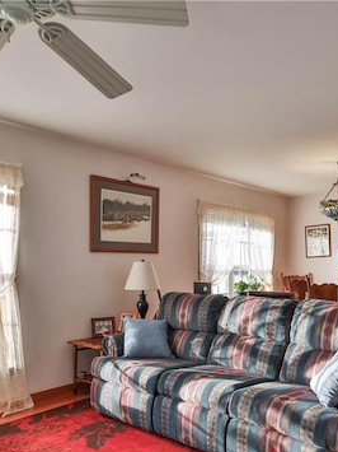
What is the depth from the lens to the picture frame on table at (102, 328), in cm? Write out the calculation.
Edge pixels: (90, 326), (115, 326)
Physical size across the view ~ 24.6 cm
Size in the image = 115 - 90 = 25 px
Focal length ~ 430 px
Distance from the camera = focal length * physical size / size in the image = 430 * 24.6 / 25 = 423.1 cm
